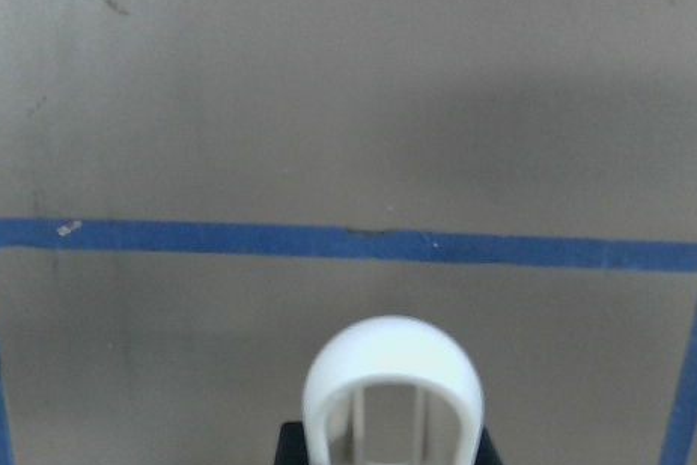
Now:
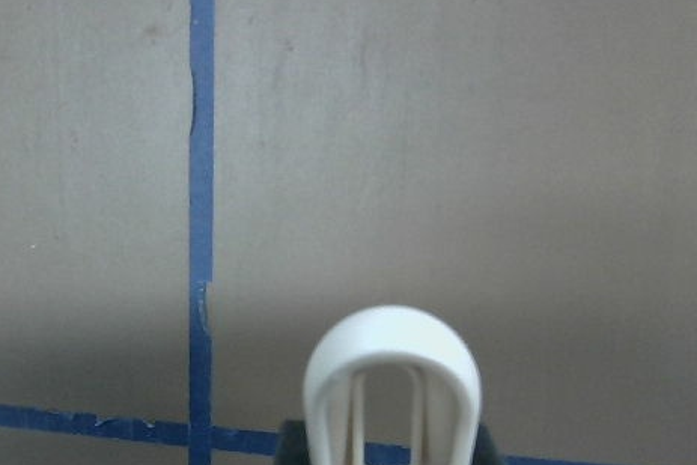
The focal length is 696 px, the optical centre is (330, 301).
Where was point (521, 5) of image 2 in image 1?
hidden
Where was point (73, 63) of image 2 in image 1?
out of view
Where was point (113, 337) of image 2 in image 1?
out of view
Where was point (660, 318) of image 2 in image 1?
out of view
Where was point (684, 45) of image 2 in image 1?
out of view
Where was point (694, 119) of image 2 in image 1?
out of view
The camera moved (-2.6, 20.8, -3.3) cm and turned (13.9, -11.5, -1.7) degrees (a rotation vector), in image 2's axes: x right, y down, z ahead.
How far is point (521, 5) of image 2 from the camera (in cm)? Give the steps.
Same point in image 1: hidden, so can't triangulate
Depth ≈ 25.2 cm
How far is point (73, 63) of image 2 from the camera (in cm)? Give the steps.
Same point in image 1: out of view, so can't triangulate
Depth ≈ 29.5 cm
